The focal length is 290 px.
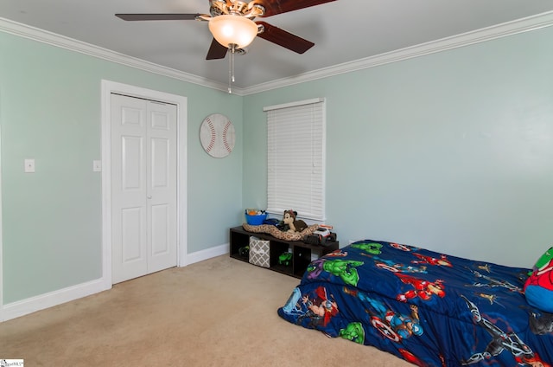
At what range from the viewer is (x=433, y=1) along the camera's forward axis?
207 cm

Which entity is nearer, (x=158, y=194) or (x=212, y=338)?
(x=212, y=338)

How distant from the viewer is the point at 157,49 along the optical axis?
9.54 feet

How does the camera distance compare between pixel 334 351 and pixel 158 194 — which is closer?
pixel 334 351

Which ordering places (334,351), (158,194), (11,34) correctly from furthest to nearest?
1. (158,194)
2. (11,34)
3. (334,351)

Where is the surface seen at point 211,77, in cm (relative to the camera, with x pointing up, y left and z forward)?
(140, 86, 379)

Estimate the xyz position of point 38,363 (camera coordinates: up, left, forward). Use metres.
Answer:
(-1.18, 1.55, 1.88)

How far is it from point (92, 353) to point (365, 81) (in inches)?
136

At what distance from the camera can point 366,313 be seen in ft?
6.93

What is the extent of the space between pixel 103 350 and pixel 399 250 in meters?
2.58

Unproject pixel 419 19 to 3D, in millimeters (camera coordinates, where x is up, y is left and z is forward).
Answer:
(1321, -1154, 2322)

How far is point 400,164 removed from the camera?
3.01 metres

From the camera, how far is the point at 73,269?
2.82 metres

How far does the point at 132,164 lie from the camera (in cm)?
324

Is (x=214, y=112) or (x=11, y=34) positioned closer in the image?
(x=11, y=34)

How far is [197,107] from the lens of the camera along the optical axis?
3.82m

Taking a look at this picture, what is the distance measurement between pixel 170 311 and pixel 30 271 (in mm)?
1291

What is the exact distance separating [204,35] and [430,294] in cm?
273

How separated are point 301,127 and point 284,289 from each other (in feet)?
6.50

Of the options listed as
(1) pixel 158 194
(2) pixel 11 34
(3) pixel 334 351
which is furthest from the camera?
(1) pixel 158 194

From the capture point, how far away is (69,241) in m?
2.79

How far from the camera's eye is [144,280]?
3266mm

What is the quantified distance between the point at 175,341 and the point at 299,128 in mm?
2693
